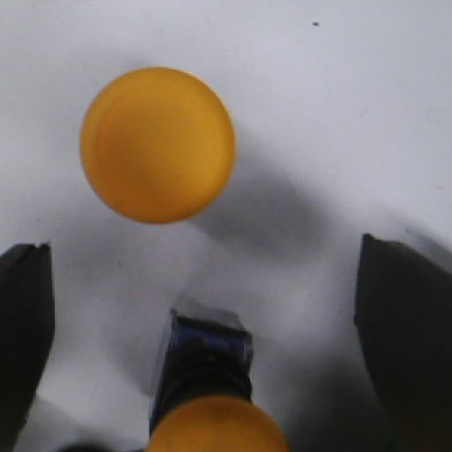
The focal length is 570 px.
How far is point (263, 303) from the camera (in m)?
0.219
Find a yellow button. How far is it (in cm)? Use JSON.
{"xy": [158, 146], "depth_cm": 13.7}
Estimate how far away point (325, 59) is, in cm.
21.8
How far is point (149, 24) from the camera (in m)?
0.212
